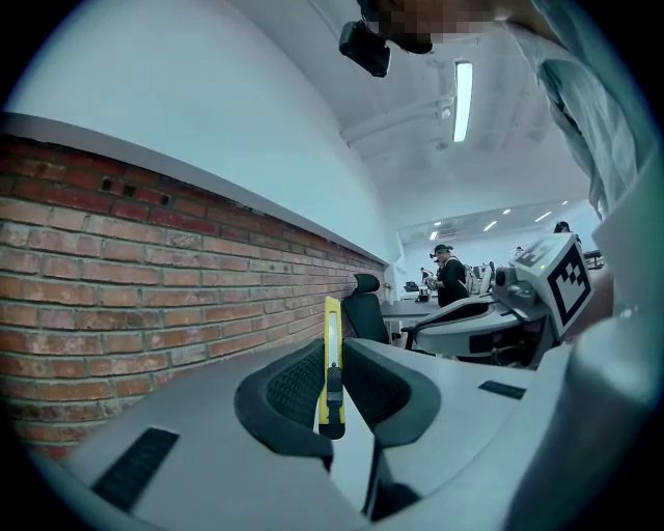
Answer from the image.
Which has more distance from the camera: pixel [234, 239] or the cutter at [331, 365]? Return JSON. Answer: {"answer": "pixel [234, 239]"}
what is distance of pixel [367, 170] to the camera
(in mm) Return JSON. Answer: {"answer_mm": 2703}
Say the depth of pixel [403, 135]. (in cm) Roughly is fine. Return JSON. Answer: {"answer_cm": 202}
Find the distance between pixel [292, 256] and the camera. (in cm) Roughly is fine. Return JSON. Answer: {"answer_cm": 86}
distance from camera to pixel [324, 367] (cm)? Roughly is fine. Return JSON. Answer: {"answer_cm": 10}
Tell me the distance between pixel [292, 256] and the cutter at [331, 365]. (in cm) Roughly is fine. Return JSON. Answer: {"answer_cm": 80}
